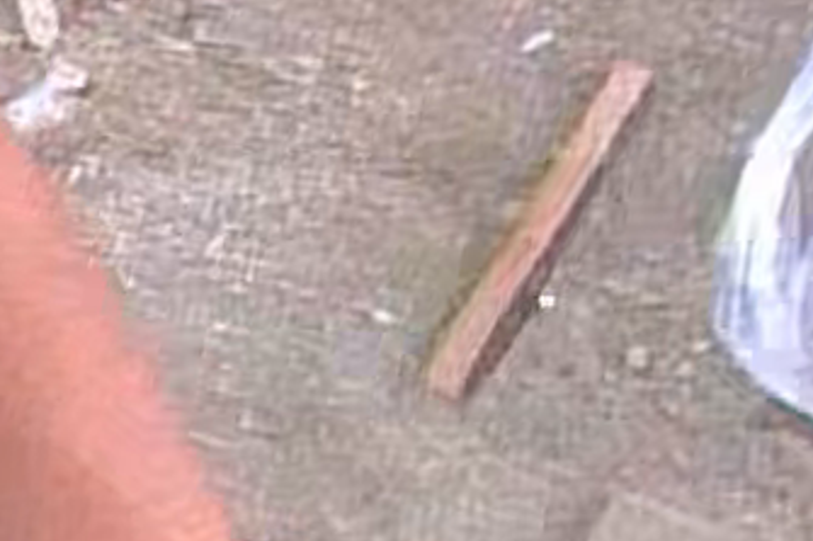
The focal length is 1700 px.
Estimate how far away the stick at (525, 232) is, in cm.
44.6
